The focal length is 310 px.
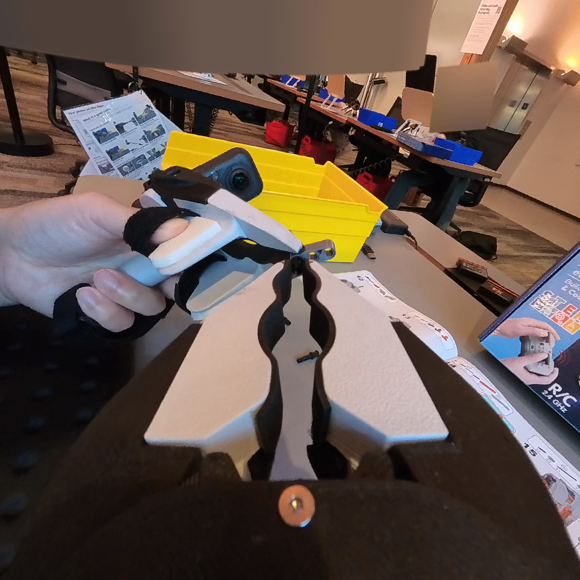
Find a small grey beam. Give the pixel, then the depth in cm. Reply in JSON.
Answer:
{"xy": [320, 252], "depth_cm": 14.7}

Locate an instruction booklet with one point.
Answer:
(427, 333)

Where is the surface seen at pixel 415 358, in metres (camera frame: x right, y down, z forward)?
(0.034, 0.018, 0.082)

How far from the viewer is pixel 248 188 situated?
28.3cm

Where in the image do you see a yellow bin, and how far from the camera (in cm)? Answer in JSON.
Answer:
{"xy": [292, 197], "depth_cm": 38.1}

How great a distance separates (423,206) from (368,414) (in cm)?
422.7

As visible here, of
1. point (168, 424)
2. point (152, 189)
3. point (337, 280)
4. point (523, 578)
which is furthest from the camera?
point (152, 189)

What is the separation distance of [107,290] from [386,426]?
180 mm

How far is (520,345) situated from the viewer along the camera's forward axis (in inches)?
12.92

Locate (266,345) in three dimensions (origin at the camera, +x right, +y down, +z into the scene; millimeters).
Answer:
(-7, 17, 94)

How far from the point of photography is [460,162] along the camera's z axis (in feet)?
6.99

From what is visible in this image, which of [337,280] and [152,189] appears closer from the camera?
[337,280]

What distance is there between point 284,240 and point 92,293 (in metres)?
0.12

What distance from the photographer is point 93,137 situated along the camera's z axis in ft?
4.07

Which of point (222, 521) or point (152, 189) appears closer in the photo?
point (222, 521)

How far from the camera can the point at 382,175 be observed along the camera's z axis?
3218 mm

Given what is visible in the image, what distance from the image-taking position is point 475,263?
0.59m

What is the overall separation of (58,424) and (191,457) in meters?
0.18

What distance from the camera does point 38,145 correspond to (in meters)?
2.19

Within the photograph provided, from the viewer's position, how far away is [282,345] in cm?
31.4
